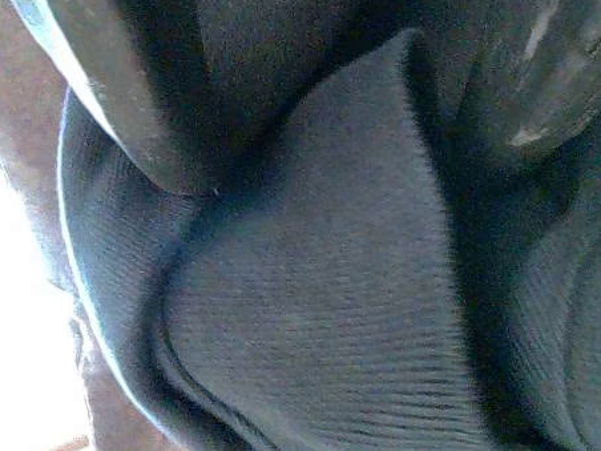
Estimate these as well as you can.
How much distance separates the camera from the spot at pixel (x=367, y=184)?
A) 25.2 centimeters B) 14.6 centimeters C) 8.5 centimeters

C

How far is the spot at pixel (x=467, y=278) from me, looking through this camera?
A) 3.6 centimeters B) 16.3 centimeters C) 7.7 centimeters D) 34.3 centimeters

C

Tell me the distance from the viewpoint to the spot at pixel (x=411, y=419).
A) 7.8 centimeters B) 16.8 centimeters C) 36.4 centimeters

A

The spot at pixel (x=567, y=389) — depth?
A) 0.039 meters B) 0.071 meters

B

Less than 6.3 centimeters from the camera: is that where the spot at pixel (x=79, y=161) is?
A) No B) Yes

A

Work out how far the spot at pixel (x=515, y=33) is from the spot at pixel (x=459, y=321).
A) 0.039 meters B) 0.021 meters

A

